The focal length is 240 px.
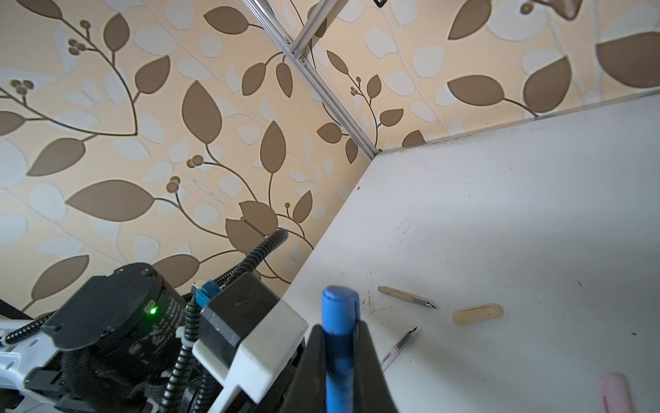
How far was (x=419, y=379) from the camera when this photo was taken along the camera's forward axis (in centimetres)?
31.6

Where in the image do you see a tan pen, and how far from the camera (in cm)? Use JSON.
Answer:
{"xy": [404, 295], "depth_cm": 40.3}

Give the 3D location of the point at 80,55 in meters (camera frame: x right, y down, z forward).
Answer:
(-0.562, -0.318, 0.547)

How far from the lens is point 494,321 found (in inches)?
11.56

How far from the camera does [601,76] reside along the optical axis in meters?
0.359

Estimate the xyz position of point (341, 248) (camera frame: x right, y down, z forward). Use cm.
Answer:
(3.4, 10.6, 64.1)

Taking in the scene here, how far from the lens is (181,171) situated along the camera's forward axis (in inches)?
25.53

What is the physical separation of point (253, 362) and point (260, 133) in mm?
714

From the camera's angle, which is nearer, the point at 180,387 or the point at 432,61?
the point at 180,387

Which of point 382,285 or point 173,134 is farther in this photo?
point 173,134

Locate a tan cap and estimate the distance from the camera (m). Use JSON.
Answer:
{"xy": [477, 313], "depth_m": 0.305}

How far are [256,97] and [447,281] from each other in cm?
69.2

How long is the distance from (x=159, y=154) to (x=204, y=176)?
112mm

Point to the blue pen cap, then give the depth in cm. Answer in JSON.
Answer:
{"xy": [338, 315], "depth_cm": 8.8}

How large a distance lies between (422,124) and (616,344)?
1.847 ft

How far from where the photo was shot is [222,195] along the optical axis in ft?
2.289

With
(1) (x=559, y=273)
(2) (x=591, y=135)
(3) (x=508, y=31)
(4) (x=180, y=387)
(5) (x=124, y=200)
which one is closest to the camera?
(4) (x=180, y=387)

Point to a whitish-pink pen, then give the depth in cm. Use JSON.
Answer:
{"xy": [397, 349], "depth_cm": 35.7}

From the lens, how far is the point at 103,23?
0.562 m

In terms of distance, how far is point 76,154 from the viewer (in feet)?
1.817

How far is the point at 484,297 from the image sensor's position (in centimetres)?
31.9
